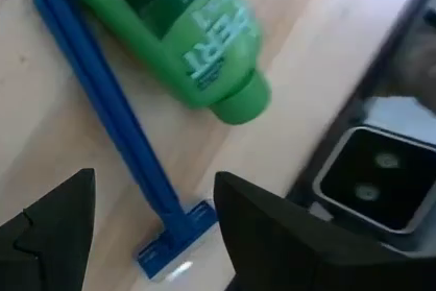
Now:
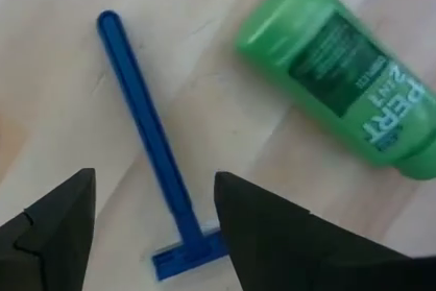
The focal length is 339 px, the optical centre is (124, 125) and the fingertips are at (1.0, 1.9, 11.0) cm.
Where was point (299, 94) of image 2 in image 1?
out of view
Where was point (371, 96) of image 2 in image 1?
[196, 14]
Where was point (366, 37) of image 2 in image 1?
out of view
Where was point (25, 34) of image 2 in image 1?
out of view
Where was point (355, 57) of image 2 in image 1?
out of view
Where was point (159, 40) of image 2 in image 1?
out of view
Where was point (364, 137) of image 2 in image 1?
[185, 70]
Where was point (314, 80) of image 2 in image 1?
out of view
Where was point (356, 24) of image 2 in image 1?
out of view
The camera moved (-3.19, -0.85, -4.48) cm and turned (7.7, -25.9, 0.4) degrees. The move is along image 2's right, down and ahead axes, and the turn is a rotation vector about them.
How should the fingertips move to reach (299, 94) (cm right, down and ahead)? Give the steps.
Same point in image 1: out of view, so can't triangulate
Depth ≈ 12.7 cm
Right of the camera = (x − centre x) × depth / focal length = (299 − 124) × 12.7 / 339 = 6.6 cm
Down from the camera = (y − centre y) × depth / focal length = (94 − 125) × 12.7 / 339 = -1.2 cm
Offset = (right, down, depth) − fingertips = (6.6, -1.2, 12.7) − (1.0, 1.9, 11.0) = (5.6, -3.1, 1.7) cm
Between the fingers? no
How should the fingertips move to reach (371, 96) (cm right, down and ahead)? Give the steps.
Same point in image 1: (196, 14)
Lens distortion: small
Corrected for the turn = (196, 14) rotated by (-7.7, 25.9, -0.4) degrees = (380, 43)
Disparity in y = 43 − 96 = -53 px
Pixels from centre = 43 − 125 = -82 px
Depth = (focal length × move down − pixels from centre × move ahead) / disparity = (339 × (-0.85) − (-82) × (-4.48)) / (-53) = (-288.15 − 367.36) / (-53) = -655.51 / (-53) = 12.4 cm
Right of the camera ≈ 9.2 cm
Down from the camera ≈ -1.1 cm
Offset = (right, down, depth) − fingertips = (9.2, -1.1, 12.4) − (1.0, 1.9, 11.0) = (8.2, -3.0, 1.4) cm
Between the fingers? no
